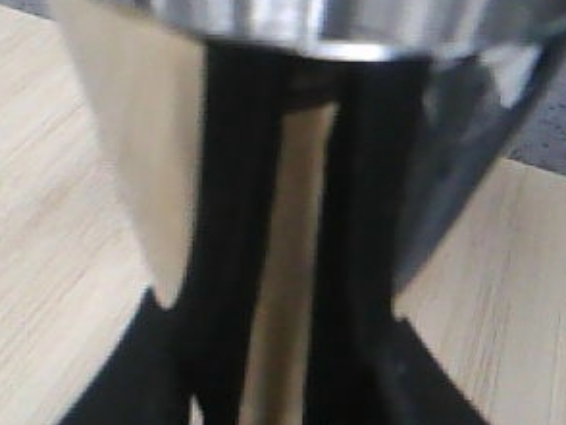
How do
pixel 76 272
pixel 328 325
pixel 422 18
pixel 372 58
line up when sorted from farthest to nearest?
1. pixel 76 272
2. pixel 422 18
3. pixel 328 325
4. pixel 372 58

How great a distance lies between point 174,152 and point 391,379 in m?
0.030

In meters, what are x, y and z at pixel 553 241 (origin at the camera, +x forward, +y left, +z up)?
(0.285, -0.080, -0.008)

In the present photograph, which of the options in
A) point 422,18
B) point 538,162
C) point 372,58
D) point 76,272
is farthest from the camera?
point 538,162

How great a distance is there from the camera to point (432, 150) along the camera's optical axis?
6.6 cm

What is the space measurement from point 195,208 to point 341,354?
0.066 feet

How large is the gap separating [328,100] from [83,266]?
0.195 m

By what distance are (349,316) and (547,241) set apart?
0.715 ft

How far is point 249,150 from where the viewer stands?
0.212ft

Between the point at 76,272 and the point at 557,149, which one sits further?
the point at 557,149

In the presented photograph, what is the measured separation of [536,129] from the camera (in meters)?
0.372

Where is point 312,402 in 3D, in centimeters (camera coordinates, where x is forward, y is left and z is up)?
(8.6, -0.3, -1.7)

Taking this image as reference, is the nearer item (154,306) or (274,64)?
(274,64)

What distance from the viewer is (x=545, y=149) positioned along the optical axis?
36.3 centimetres

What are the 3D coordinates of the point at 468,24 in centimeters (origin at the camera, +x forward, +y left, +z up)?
(10.4, -2.1, 2.1)

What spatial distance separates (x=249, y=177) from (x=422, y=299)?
19.5cm

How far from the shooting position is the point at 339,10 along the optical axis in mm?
111

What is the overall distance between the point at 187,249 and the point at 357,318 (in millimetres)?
15

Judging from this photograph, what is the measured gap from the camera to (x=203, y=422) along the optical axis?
0.087 m

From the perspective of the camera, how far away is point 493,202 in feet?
0.973

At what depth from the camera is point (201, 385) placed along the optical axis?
0.294 ft

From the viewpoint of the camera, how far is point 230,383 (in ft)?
0.279

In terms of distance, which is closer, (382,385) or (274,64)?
(274,64)
